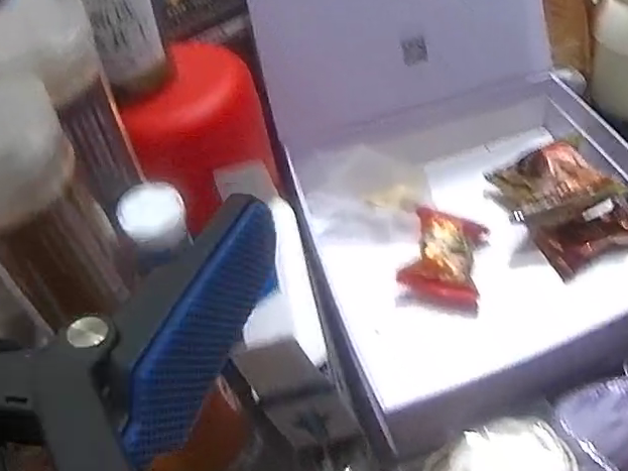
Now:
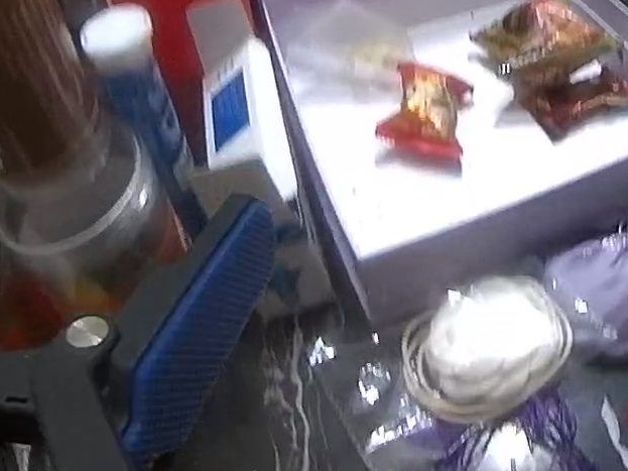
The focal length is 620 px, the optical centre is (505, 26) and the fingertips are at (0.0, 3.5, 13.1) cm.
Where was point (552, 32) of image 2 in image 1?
[564, 180]
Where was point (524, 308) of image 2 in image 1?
[534, 447]
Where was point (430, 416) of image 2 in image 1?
out of view
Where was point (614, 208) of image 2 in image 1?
[620, 348]
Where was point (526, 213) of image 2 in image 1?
[538, 362]
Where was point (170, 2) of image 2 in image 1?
[198, 169]
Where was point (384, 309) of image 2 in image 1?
[407, 443]
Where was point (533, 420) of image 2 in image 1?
out of view
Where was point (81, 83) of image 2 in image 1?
[121, 264]
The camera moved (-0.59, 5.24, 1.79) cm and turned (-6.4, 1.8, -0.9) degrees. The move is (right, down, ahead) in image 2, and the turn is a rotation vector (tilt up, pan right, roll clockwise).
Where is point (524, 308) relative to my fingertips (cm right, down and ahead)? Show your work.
Match in image 1: (534, 447)
Lens distortion: too large to triangulate
Depth ≈ 26.2 cm
Right of the camera ≈ 0.9 cm
Down from the camera ≈ 12.8 cm
From the fingertips = (right, down, depth) - fingertips = (0.9, 12.8, 26.2) - (0.0, 3.5, 13.1) = (0.9, 9.3, 13.1) cm
Would closing now pinch that exact spot? no
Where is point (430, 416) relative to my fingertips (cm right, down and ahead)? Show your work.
Match in image 1: out of view, so can't triangulate
Depth ≈ 23.2 cm
Right of the camera ≈ -3.3 cm
Down from the camera ≈ 17.1 cm
From the fingertips = (right, down, depth) - fingertips = (-3.3, 17.1, 23.2) - (0.0, 3.5, 13.1) = (-3.3, 13.6, 10.1) cm
Would closing now pinch that exact spot? no
